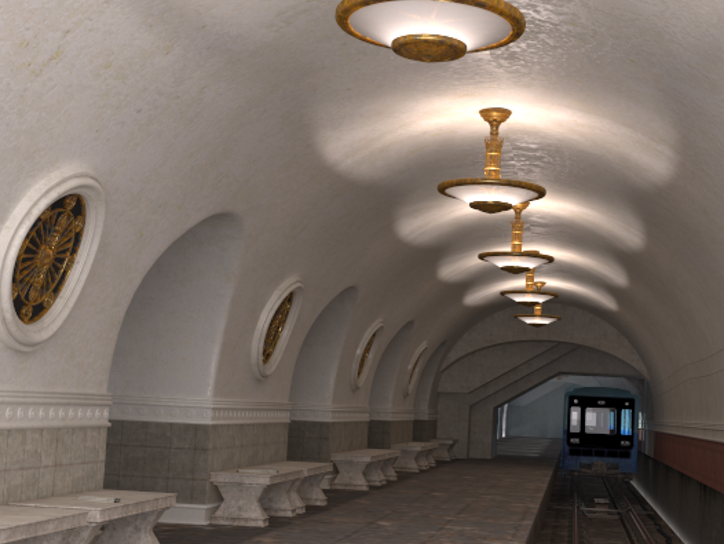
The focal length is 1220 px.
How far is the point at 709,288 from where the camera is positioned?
46.3 feet

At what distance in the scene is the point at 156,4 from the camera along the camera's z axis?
7095mm

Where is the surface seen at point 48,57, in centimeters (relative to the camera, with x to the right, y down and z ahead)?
(-168, -116, 677)

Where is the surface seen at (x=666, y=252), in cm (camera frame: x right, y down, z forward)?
(380, -24, 1499)

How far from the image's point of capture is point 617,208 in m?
14.6

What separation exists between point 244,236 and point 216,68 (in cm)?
332

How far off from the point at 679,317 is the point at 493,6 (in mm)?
12931

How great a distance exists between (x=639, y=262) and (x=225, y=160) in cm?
919

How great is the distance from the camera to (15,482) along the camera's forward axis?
7.99 metres

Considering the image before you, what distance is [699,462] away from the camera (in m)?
19.1

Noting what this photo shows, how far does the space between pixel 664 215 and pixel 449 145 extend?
2.56 meters

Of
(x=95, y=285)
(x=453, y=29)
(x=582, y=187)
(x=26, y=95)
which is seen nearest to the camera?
(x=453, y=29)

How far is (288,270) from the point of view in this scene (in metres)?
13.4

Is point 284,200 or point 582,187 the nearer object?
point 284,200

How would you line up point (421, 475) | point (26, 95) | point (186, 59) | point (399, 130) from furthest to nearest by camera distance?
point (421, 475)
point (399, 130)
point (186, 59)
point (26, 95)

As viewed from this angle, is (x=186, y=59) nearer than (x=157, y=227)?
Yes

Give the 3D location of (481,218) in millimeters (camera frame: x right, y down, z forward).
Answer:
(1679, -754, 17120)

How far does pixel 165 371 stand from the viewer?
40.2 feet

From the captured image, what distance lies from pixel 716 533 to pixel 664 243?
5.22 metres

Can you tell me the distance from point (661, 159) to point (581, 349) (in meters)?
21.7

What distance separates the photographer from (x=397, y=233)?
15946 millimetres

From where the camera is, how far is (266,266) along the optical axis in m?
12.6

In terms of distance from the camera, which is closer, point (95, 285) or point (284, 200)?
point (95, 285)
